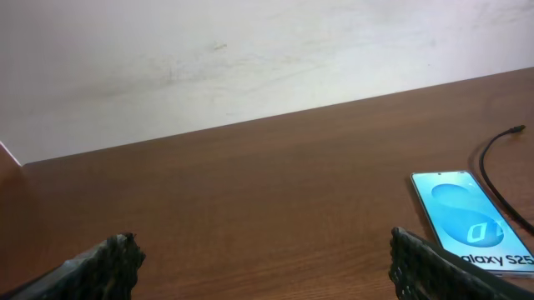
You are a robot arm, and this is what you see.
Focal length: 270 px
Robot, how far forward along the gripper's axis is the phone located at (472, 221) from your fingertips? 5.8 in
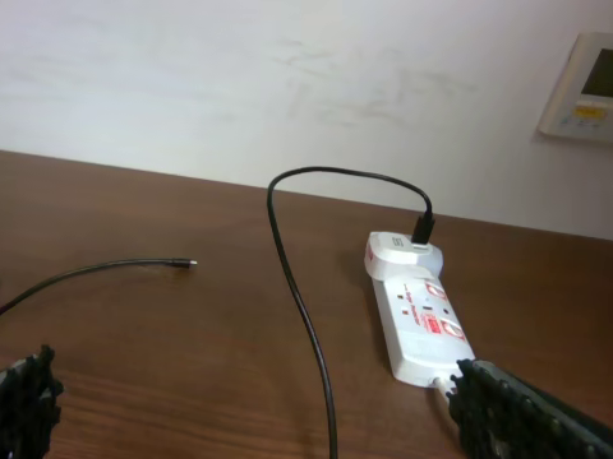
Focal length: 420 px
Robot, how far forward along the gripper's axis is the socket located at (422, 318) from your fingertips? 8.7 in
